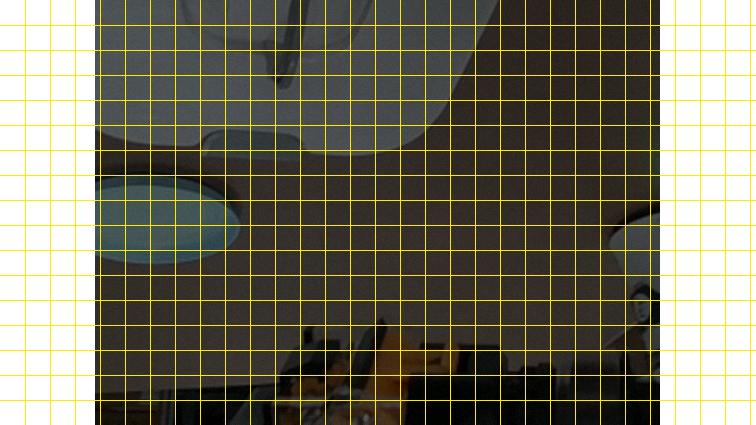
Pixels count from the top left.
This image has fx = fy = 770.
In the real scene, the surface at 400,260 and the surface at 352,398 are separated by 95 cm, point to point.
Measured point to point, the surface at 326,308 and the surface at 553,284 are 36 cm apart.
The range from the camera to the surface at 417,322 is 131 cm.
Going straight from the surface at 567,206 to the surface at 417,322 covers 42 cm.
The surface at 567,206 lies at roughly 98 cm from the camera.
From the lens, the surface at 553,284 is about 123 cm away.
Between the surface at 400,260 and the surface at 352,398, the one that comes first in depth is the surface at 352,398.
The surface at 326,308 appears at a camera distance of 122 cm.
